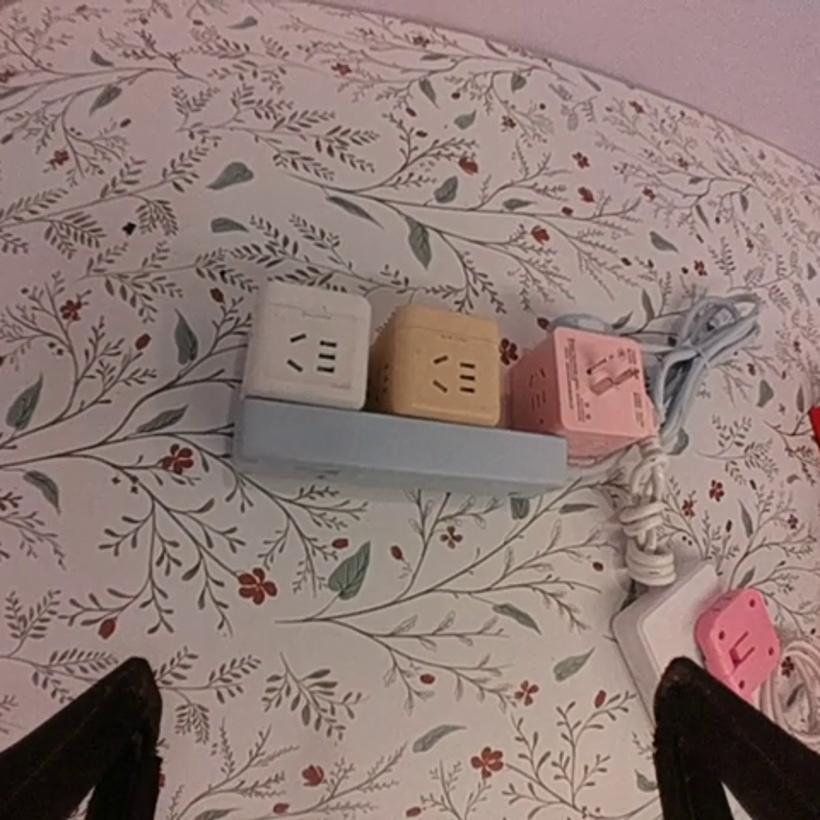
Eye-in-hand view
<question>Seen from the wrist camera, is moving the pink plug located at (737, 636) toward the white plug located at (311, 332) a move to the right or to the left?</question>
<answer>left</answer>
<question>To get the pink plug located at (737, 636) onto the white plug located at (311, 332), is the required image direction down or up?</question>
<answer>up</answer>
